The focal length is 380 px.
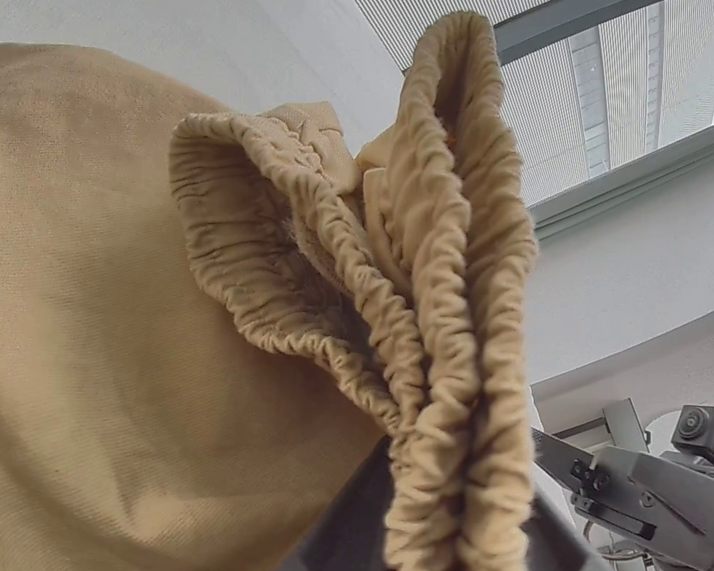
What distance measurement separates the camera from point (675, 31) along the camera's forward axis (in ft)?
3.163

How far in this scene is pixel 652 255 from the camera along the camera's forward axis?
1.509 metres

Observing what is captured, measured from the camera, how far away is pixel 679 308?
4.591 feet

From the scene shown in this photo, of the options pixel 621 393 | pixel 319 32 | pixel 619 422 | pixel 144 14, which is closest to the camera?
pixel 144 14

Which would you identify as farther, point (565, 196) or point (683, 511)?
point (565, 196)

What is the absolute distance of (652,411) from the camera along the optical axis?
1.842 m

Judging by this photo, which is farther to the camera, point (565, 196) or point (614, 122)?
point (565, 196)

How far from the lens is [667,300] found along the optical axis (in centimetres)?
143.7

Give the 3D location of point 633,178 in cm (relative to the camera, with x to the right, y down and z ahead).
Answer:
(136.9, -52.1, 149.5)

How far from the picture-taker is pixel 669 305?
4.692ft

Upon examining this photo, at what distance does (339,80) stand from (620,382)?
2430 mm

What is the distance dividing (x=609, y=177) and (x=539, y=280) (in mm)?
655

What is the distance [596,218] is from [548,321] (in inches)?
24.28

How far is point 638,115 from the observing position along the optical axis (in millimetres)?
1362

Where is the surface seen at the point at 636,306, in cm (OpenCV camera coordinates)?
(135.5, 13.3, 152.5)

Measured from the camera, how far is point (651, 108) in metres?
1.325

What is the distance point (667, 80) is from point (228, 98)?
191.5 centimetres

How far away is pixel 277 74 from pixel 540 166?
1.651 metres

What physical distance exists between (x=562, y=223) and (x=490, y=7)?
45.82 inches

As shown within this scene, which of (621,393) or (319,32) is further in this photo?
(621,393)

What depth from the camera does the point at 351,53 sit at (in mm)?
625

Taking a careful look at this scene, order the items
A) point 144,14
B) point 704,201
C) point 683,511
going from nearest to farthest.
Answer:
point 683,511
point 144,14
point 704,201

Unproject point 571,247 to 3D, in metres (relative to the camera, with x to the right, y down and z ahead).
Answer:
(1.118, -0.187, 1.750)
